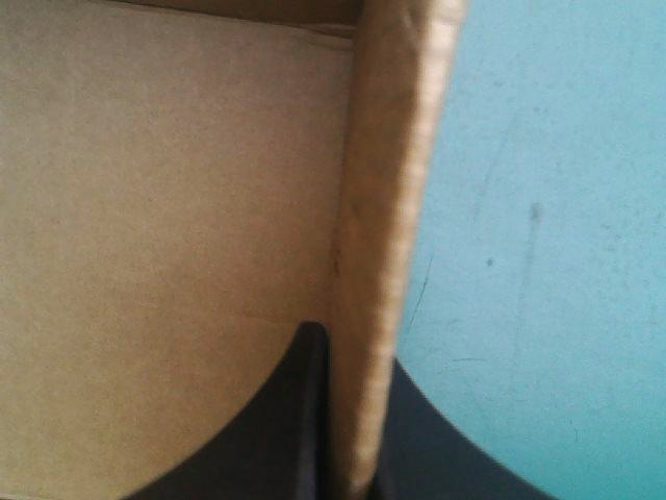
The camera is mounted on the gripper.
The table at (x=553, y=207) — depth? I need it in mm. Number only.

285

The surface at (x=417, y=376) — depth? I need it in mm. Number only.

280

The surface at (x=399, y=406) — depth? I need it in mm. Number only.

84

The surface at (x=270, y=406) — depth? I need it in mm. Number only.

83

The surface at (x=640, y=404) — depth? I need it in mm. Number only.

277

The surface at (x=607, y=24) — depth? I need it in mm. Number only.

294

